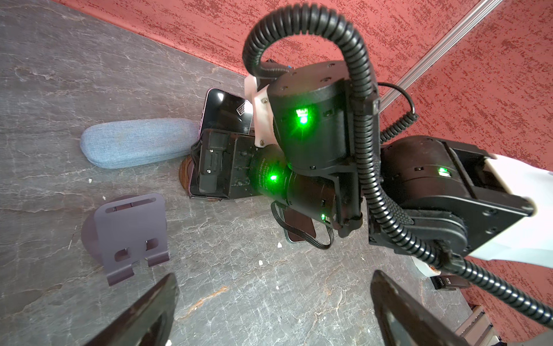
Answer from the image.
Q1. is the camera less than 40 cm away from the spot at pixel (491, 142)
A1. no

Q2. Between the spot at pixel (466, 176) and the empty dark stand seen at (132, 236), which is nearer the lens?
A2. the spot at pixel (466, 176)

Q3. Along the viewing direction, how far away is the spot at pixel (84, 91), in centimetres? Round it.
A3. 31 cm

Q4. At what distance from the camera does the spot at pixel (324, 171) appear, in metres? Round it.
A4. 0.14 m

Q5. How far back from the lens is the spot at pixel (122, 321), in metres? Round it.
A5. 0.07 m

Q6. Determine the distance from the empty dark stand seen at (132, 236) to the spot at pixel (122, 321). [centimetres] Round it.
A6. 17 cm

